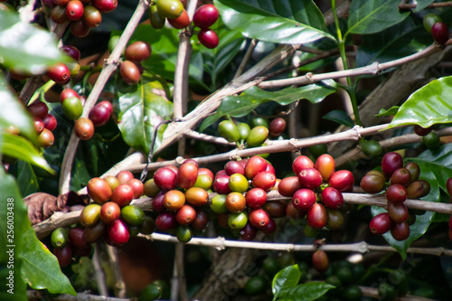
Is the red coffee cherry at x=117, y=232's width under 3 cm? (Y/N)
Y.
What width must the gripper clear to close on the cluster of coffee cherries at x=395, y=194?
About 4.6 cm.
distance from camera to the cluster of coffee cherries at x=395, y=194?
About 33.2 cm.
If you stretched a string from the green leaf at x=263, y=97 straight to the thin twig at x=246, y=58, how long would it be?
About 7.5 cm.
